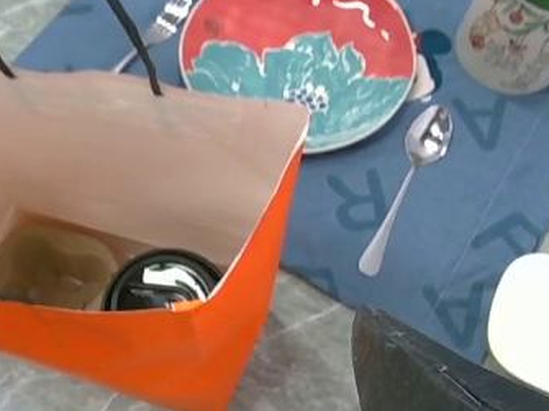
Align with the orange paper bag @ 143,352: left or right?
left

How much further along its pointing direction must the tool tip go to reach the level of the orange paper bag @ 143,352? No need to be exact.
81 millimetres

